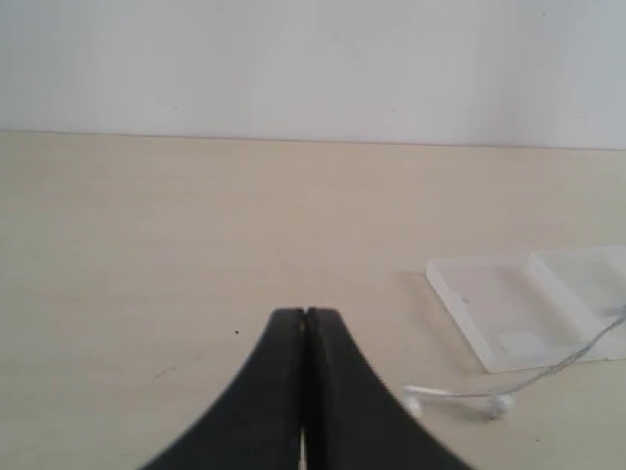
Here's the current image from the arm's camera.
Need depth of pixel column 560, row 121 from the camera.
720 mm

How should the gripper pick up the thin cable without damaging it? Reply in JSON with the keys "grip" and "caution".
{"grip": "close gently on the cable and lift slowly", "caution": "do not yank it, since it could snag or strain where it joins the ends"}

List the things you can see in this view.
Table, pale wall, white divided tray, thin cable with white ends, dark gripper

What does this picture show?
A dark gripper reaches over a light wood-coloured surface where a thin cable with small white ends lies partly across a white compartmented tray, with a pale wall behind.

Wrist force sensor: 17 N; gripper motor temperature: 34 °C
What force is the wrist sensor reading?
17 N

The point at column 510, row 316 is it farther from camera than the point at column 498, row 405? (Y/N)
Y

Quick one: how much further out is pixel column 5, row 29 than pixel column 491, row 317?
101 mm

For my depth test, please say which of pixel column 193, row 408 and pixel column 204, row 262 is the farther object.
pixel column 204, row 262

